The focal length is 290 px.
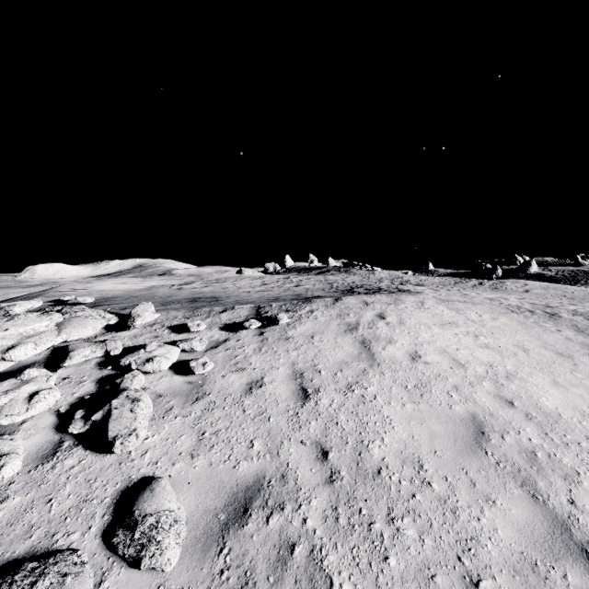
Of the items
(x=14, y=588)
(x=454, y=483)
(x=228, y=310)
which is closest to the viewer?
(x=14, y=588)

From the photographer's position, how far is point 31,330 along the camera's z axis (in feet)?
23.1

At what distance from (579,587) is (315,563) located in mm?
2752

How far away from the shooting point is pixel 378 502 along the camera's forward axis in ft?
12.7

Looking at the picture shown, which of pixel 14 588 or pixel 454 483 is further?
pixel 454 483

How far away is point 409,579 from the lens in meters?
3.09

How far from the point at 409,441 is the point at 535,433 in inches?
93.1

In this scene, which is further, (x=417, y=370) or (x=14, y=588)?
(x=417, y=370)

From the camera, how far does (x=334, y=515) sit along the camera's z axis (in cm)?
369

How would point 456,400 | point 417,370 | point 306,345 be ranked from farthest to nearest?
1. point 306,345
2. point 417,370
3. point 456,400

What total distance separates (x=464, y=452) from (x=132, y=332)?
8.03 meters

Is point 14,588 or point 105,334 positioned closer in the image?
point 14,588

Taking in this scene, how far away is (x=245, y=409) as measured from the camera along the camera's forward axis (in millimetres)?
5434

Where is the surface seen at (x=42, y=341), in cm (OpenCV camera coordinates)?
(-576, 109, 674)

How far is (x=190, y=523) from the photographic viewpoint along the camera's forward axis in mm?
3566

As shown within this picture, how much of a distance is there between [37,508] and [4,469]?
76 cm

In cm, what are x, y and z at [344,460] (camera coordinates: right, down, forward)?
(76, 251, 445)

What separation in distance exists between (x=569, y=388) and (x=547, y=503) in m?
4.02

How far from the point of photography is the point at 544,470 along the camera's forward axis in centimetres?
443

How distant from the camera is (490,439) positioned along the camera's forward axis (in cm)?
497

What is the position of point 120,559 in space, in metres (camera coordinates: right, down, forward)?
(-1.90, 2.88, 3.21)

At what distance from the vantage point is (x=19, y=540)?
3340 millimetres

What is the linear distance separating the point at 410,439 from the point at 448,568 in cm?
180
